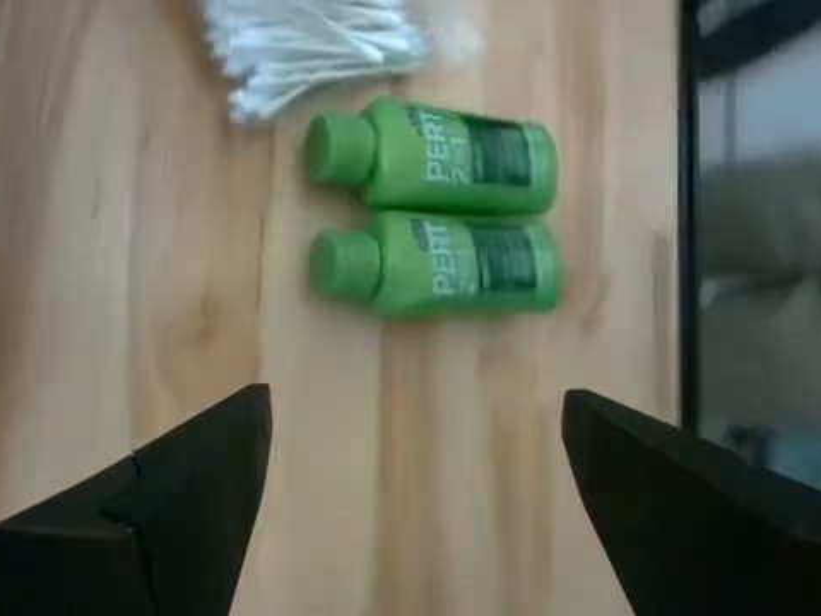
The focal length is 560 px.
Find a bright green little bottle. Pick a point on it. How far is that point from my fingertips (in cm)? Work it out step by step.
Where the fingertips would meet: pixel (420, 410), depth ≈ 11.0 cm
Bright green little bottle: pixel (419, 266), depth ≈ 18.2 cm
Forward = object depth - fingertip depth = 18.2 - 11.0 = 7.2 cm
Right of the fingertips ≈ 0.7 cm
Down from the fingertips ≈ -3.4 cm
Distance = √(forward² + right² + down²) = √(7.2² + 0.7² + (-3.4)²) = 8.0 cm
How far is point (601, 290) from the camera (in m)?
0.268
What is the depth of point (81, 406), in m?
0.154
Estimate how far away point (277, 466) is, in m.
0.183
